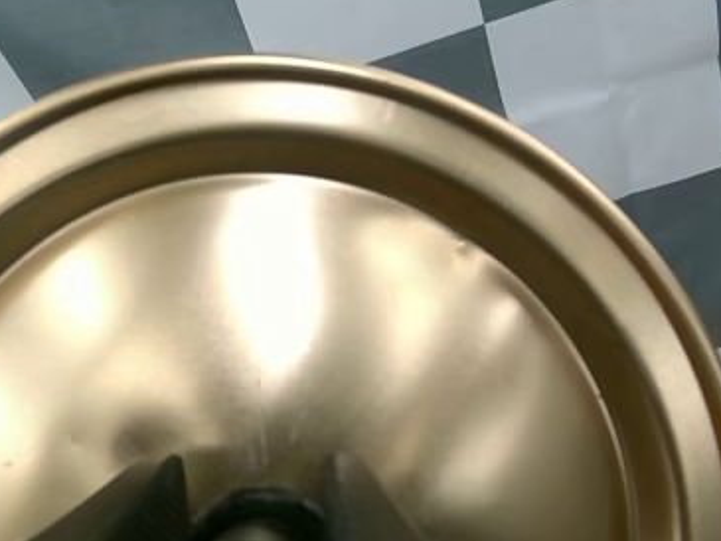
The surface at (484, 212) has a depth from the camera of 0.147 meters.
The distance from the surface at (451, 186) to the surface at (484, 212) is 0.008 meters.
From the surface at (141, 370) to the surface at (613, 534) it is 0.095 meters.
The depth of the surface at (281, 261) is 0.146 meters.
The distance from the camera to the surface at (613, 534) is 0.147 meters.
